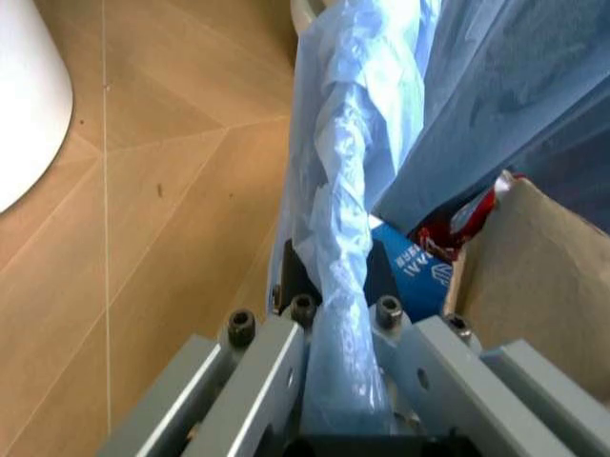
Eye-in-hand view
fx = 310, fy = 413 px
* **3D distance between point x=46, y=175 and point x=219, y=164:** 10.4 in.
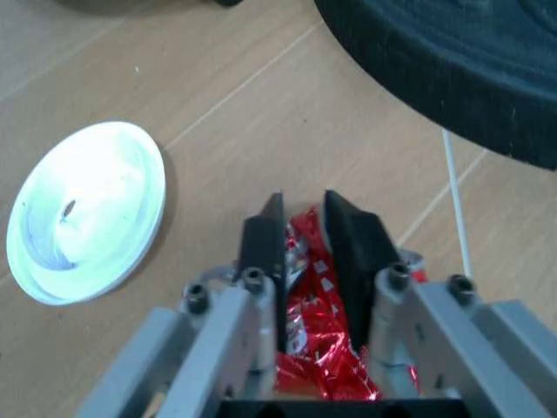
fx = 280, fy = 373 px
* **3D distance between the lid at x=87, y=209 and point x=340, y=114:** 6.8 in.
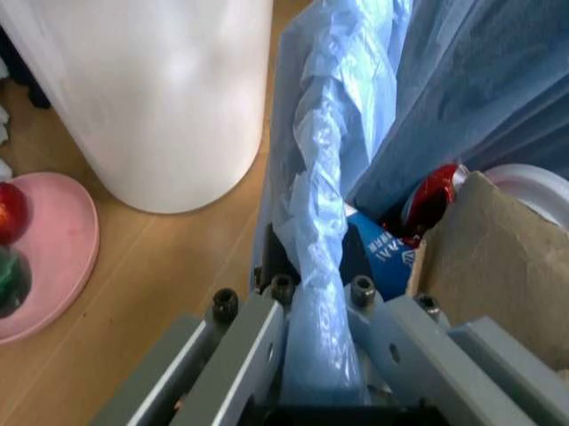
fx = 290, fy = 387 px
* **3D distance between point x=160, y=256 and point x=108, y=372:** 5.7 in.
